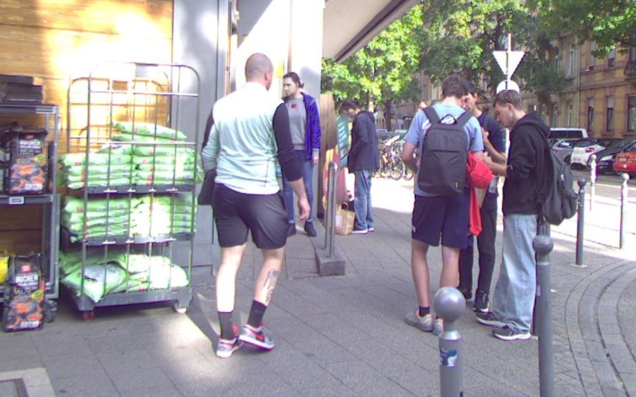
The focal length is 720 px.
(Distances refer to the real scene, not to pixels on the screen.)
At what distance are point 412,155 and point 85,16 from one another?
106 inches

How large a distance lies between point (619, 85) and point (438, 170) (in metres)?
40.9

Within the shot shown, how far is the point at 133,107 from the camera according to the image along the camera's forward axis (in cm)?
487

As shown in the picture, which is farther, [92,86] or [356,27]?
[356,27]

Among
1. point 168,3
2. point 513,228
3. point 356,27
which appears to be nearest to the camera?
point 513,228

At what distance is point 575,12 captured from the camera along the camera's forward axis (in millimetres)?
26491

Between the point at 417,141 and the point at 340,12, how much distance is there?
9.30m

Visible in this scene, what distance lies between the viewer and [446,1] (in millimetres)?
44844

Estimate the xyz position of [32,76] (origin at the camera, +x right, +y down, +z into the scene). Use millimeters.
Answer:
(-1993, -817, 4870)

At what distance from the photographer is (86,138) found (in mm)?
4777

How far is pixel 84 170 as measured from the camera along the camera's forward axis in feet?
15.5

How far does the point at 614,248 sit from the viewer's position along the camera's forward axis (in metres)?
9.22

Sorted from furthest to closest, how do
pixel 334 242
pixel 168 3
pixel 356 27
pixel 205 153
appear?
pixel 356 27 > pixel 334 242 > pixel 168 3 > pixel 205 153

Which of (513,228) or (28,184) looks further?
(513,228)

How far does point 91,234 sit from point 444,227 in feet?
7.99

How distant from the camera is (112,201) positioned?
4.79 meters

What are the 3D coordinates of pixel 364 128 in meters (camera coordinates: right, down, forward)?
(0.59, -0.88, 9.20)

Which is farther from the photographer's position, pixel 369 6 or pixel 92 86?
pixel 369 6

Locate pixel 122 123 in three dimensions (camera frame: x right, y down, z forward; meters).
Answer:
(-1.36, -0.50, 4.90)

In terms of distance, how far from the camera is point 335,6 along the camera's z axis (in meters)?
13.0

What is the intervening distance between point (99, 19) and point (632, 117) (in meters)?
40.4

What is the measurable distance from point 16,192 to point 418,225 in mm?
2779

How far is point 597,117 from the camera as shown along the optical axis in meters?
44.5
